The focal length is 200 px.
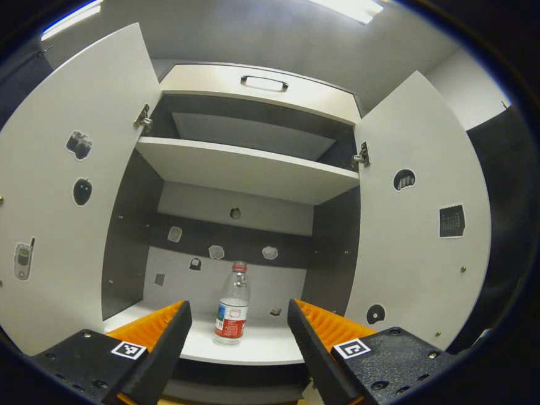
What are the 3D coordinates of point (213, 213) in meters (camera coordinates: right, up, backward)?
(-0.165, -0.035, -0.565)

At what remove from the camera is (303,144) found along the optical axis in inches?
22.00

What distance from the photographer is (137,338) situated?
0.065m

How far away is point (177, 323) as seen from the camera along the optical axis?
9.8 centimetres

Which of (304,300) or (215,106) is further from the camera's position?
(304,300)

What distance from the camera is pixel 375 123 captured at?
33.8 cm

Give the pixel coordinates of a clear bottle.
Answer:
[232, 305]

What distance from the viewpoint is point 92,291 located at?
7.46 inches

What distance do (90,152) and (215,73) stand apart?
36.6cm

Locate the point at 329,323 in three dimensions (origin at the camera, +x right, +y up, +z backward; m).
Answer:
(0.041, -0.085, -0.100)

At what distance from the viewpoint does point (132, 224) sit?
37.3 centimetres

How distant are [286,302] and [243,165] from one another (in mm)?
471

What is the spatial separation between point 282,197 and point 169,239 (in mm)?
365

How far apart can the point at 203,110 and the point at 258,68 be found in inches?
7.92

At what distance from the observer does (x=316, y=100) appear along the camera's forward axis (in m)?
0.412

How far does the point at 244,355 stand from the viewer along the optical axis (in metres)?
0.290

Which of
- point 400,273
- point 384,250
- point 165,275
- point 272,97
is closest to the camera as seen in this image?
point 400,273

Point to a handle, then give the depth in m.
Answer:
[245,79], 0.383 m

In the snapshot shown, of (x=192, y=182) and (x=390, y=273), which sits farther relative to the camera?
(x=192, y=182)
